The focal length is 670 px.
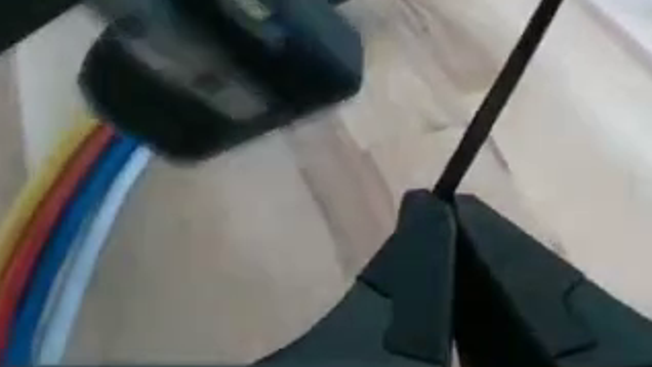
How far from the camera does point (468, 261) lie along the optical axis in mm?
83

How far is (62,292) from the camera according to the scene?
0.160m

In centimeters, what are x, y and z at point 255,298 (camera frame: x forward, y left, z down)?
(16.6, 1.7, 2.7)

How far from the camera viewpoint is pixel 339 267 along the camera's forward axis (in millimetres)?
173

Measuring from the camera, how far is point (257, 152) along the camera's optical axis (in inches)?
7.84

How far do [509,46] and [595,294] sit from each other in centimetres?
19.2

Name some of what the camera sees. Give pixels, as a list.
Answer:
- thin black strip [458, 169]

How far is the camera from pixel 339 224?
18.3cm

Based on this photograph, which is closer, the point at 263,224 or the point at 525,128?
the point at 263,224

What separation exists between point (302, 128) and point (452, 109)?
0.051m

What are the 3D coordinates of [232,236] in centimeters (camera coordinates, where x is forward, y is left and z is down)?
(17.8, 2.4, 1.3)

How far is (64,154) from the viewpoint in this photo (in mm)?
188

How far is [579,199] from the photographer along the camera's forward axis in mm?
194

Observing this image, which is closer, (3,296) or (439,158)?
(3,296)

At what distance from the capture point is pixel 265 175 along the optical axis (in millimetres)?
193

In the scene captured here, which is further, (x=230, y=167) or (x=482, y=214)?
(x=230, y=167)

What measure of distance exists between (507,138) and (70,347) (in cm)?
13.7

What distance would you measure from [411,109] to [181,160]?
8.5 cm
